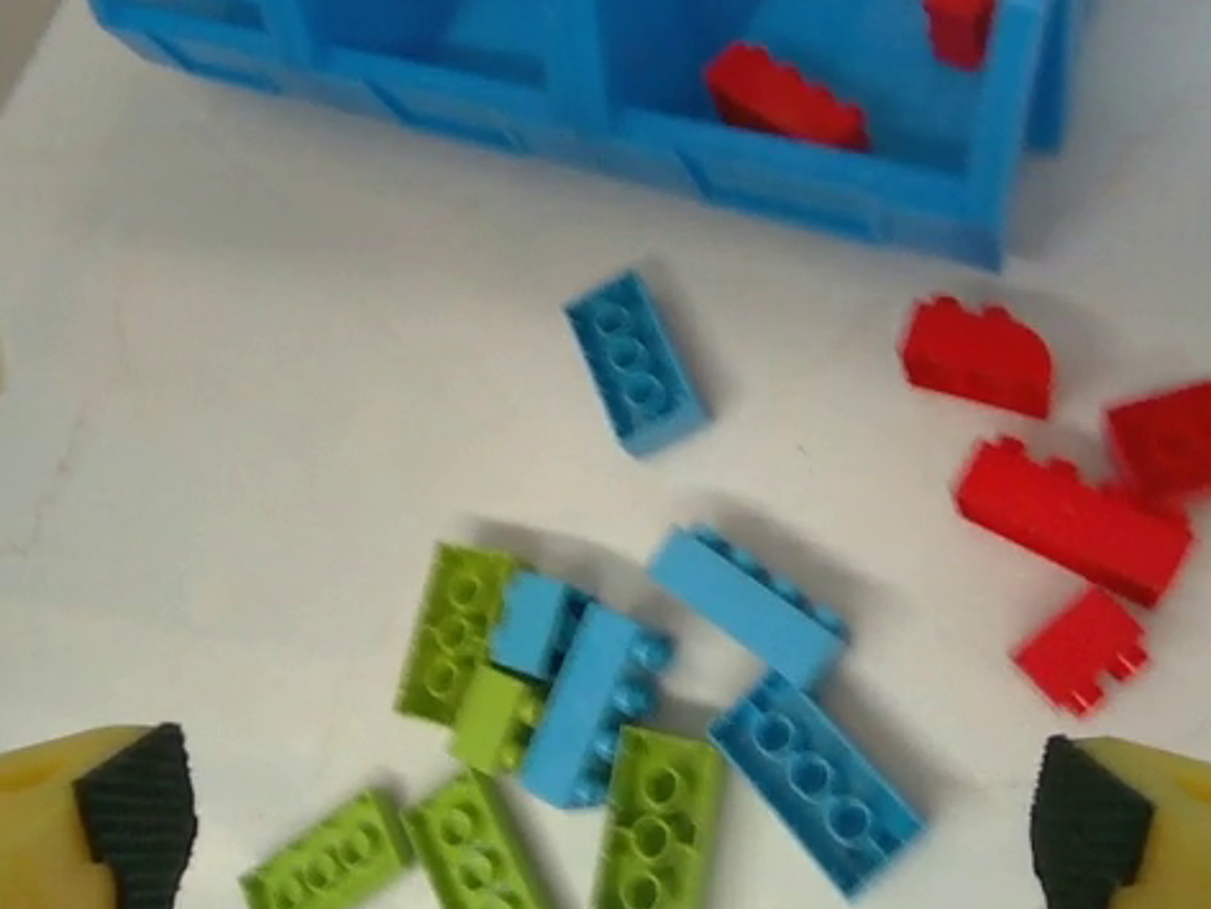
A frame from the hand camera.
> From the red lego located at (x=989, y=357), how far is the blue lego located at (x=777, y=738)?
13.5 cm
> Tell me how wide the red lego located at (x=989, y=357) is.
3.1 cm
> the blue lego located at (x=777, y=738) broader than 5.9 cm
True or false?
false
